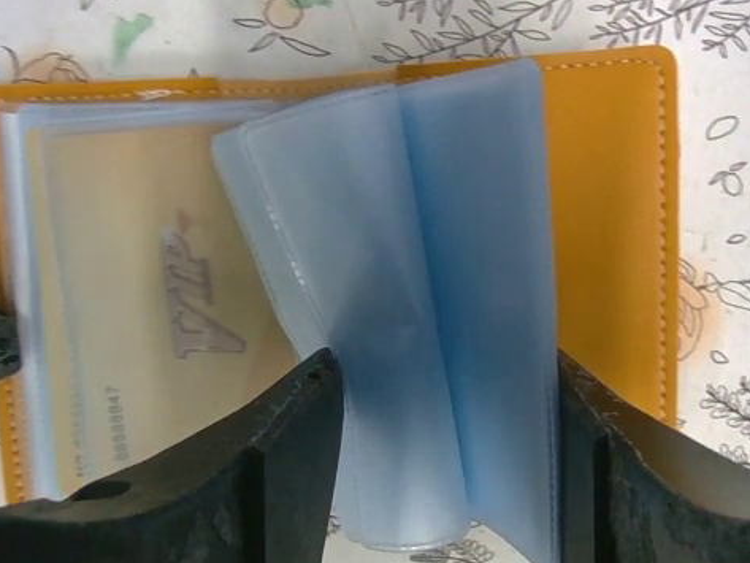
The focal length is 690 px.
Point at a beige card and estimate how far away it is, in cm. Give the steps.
Position in the image: (168, 346)
Edge pixels: (44, 312), (263, 290)
Apparent size = √((263 - 44)² + (312 - 290)²) = 220 px
Physical size ≈ 5.1 cm
Depth = focal length × physical size / apparent size = 690 × 5.1 / 220 = 16.0 cm
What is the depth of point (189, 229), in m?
0.157
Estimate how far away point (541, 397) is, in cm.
14.3
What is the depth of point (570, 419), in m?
0.114
